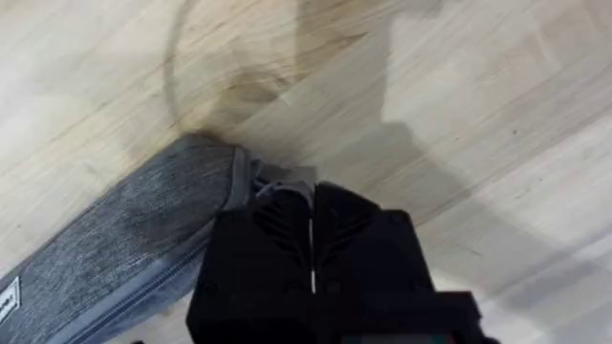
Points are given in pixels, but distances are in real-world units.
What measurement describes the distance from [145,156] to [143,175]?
0.081 ft

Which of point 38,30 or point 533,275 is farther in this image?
point 533,275

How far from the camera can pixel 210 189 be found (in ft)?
0.68

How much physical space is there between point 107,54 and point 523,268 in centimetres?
33.6

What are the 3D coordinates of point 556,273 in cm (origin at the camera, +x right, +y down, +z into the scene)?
(19.3, 8.4, 27.5)

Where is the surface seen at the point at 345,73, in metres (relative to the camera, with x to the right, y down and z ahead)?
(0.023, -0.061, 0.228)

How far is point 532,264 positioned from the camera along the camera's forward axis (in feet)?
0.89

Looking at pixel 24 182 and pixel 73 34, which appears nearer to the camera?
pixel 73 34

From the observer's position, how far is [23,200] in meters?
0.25

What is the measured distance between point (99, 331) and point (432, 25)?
0.26 metres

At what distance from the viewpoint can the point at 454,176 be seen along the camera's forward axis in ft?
0.82

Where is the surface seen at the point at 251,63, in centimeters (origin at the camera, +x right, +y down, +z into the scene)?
(-3.7, -6.7, 22.5)

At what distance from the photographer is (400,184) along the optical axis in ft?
0.83

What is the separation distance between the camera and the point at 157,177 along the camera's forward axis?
0.718 feet

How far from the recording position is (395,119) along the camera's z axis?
237 millimetres

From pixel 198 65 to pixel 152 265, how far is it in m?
0.12

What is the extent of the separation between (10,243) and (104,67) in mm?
158

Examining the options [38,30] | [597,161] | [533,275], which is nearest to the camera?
[38,30]

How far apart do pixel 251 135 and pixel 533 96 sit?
191mm

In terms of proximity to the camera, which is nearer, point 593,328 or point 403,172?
point 403,172

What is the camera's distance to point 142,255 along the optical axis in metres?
0.18

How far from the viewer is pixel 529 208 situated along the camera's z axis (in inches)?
10.16

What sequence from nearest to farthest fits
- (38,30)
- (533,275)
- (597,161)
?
(38,30) → (597,161) → (533,275)
